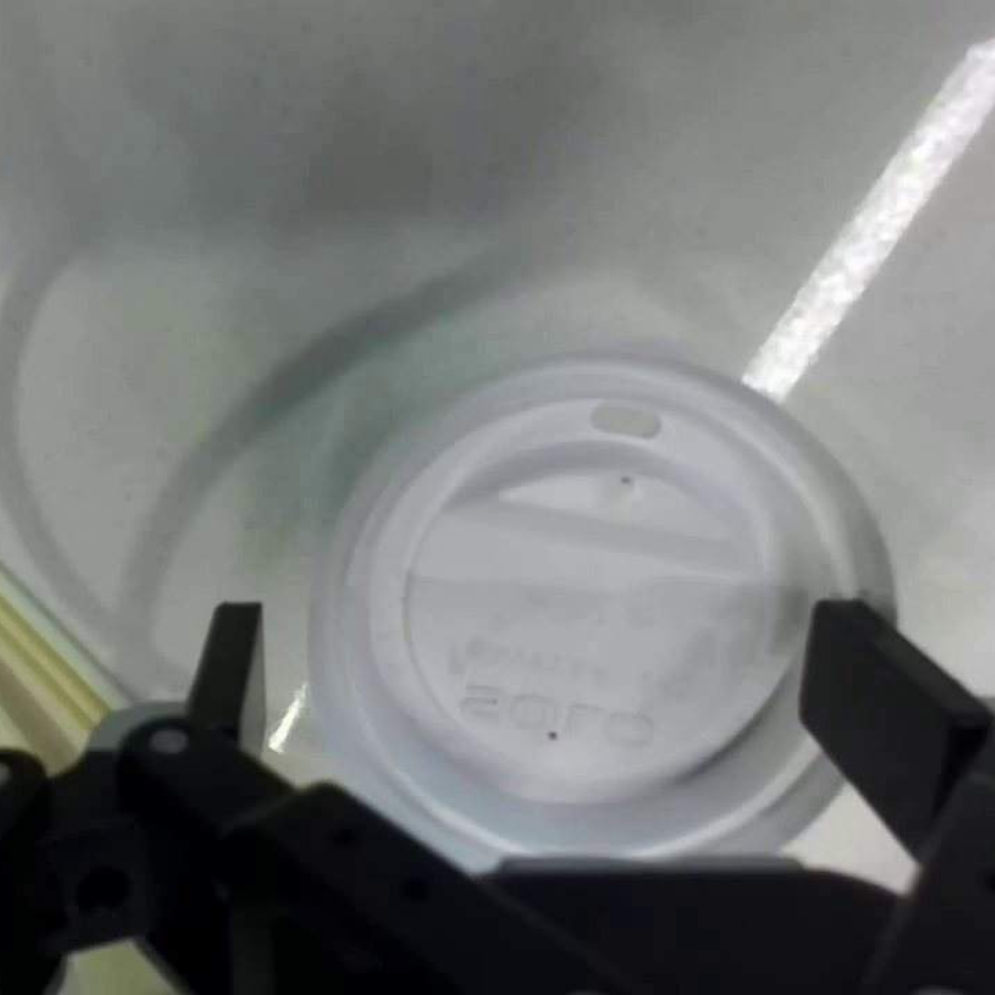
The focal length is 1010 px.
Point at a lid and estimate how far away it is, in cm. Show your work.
Pixel: (604, 529)
Opposite edges: (316, 618), (890, 596)
Size in the image = sqrt((890 - 316)**2 + (618 - 596)**2) = 574 px
Physical size ~ 9.6 cm
Distance = focal length * physical size / size in the image = 1010 * 9.6 / 574 = 16.9 cm
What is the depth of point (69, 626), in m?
0.191
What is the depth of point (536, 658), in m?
0.173
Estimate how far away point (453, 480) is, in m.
0.167
